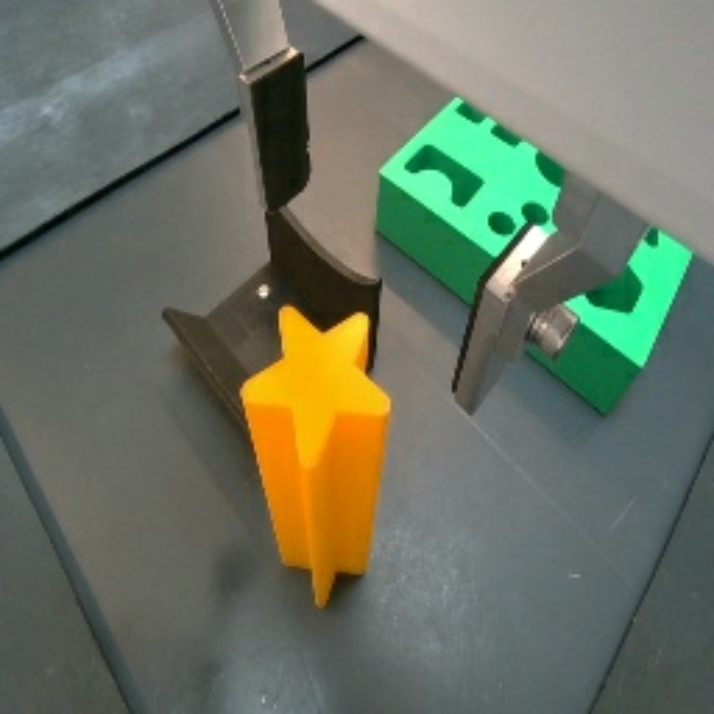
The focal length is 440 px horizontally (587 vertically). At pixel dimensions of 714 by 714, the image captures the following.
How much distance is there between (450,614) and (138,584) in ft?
0.635

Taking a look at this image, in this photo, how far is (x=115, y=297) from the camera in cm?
37.0

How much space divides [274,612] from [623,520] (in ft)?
0.773

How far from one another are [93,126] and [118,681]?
0.372m

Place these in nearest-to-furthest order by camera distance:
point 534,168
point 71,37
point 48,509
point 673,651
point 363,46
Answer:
point 673,651, point 48,509, point 534,168, point 71,37, point 363,46

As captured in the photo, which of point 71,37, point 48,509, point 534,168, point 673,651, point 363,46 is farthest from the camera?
point 363,46

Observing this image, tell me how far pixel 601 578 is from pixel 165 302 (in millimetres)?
359

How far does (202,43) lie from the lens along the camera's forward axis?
46.9cm

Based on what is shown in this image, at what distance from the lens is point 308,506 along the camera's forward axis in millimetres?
163

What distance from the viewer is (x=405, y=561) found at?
27.8 cm

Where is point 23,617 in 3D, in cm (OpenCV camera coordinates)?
(-17.5, 10.5, 23.2)

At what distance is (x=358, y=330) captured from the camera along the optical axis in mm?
169

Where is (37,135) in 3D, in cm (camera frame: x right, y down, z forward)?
(-28.7, -15.3, 39.7)

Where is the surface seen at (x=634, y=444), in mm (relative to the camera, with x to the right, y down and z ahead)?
(211, 49, 318)

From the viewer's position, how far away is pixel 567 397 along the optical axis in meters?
0.335

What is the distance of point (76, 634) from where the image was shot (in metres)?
0.241

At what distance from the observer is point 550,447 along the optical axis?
31.6cm

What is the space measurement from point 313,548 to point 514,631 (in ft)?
0.483

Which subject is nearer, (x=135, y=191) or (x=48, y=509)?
(x=48, y=509)

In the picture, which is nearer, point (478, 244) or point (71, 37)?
point (478, 244)

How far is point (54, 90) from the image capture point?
40.3cm

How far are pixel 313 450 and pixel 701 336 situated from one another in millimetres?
381

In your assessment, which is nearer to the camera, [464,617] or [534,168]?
[464,617]
